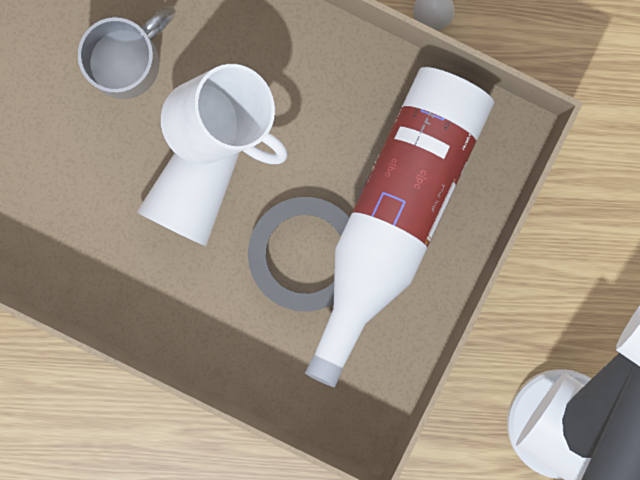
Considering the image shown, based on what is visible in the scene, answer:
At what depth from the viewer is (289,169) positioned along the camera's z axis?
243.7 centimetres

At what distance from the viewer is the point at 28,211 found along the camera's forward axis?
243.7cm

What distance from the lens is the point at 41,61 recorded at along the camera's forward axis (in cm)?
243.8

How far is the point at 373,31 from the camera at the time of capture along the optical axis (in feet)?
7.999

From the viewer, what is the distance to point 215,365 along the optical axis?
2.436 meters

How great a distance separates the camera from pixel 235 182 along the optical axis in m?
2.437

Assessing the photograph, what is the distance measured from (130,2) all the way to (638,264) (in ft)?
1.819

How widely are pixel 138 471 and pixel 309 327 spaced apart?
217mm

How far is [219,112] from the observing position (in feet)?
7.788

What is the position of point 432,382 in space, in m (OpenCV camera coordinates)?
(0.105, 0.134, 2.357)

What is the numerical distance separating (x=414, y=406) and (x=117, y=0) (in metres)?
0.488

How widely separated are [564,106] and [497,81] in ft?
0.311

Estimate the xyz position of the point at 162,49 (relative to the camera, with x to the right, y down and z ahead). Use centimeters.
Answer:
(-15.3, -18.5, 243.8)

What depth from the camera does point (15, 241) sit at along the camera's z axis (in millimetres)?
2437
